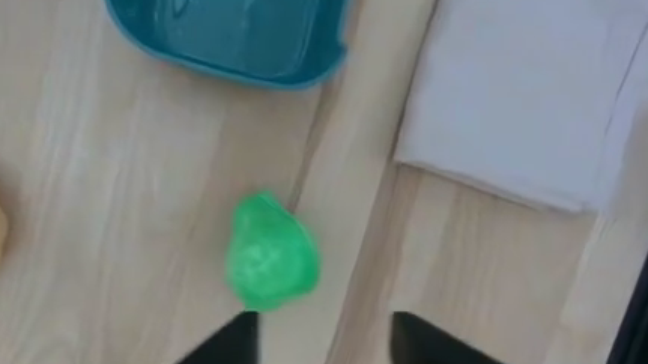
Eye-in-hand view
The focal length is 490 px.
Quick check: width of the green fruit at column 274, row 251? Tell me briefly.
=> Maybe 4.5 centimeters.
